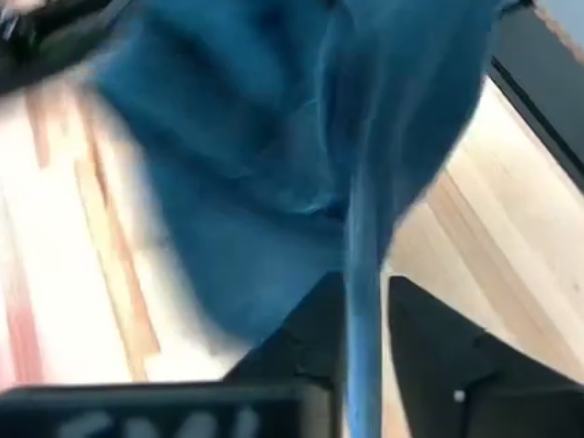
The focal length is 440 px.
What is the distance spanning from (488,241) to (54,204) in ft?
1.086

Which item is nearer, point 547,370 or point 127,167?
point 547,370

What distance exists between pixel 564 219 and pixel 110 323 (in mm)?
320

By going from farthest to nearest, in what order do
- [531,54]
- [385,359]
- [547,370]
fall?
1. [531,54]
2. [385,359]
3. [547,370]

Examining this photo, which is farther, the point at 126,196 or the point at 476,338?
the point at 126,196

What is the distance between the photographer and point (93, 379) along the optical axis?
30.7 cm

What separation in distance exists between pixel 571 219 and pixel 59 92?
1.412 feet

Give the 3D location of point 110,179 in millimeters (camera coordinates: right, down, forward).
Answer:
(-144, -31, 365)

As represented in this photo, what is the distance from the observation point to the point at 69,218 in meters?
0.358

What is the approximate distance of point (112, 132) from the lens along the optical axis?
0.383 meters

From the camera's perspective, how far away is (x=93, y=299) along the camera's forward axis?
12.94 inches

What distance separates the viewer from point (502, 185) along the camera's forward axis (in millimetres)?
301

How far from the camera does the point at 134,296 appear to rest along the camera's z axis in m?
0.323

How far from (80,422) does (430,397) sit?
5.6 centimetres

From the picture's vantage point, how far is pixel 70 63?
41.5 cm

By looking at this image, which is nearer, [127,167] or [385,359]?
[385,359]

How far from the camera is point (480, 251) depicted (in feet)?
0.943

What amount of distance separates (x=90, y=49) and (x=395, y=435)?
15.81 inches

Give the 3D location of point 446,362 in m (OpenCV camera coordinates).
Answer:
(0.024, 0.022, 0.065)

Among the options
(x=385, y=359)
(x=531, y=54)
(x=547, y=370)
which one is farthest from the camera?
(x=531, y=54)

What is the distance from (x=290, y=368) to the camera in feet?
0.205

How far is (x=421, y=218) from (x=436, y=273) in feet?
0.132

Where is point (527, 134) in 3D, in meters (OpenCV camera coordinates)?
(0.174, -0.062, 0.311)
